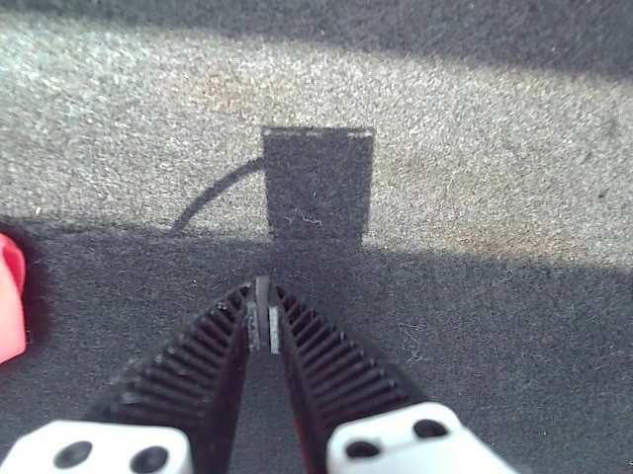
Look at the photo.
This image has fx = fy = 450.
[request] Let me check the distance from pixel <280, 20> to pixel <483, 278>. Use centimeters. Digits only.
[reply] 13.1
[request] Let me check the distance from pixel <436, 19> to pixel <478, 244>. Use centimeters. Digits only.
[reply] 8.8
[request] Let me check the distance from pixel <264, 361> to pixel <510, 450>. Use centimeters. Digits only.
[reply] 15.9
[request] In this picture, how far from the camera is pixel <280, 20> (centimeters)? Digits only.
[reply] 13.5
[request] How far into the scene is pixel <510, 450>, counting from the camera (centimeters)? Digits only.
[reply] 25.6
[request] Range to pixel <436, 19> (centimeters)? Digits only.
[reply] 13.8
